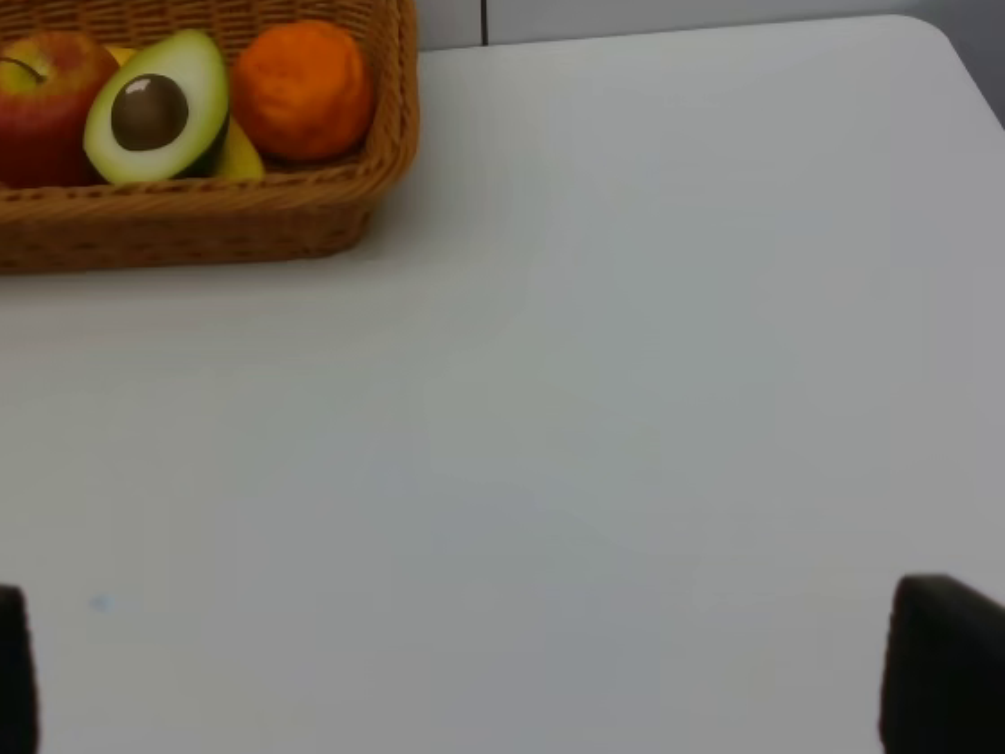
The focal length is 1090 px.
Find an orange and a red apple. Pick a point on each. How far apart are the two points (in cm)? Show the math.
Orange: pixel (300, 79), depth ≈ 55.4 cm
Red apple: pixel (29, 101), depth ≈ 52.9 cm
Offset in the image plane ≈ 12.8 cm
Depth offset = 55.4 - 52.9 = 2.5 cm
Distance = √(offset in the image plane² + depth offset²) = √(12.8² + 2.5²) = 13.0 cm
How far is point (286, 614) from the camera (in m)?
0.424
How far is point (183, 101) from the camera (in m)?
0.514
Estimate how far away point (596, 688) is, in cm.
40.0
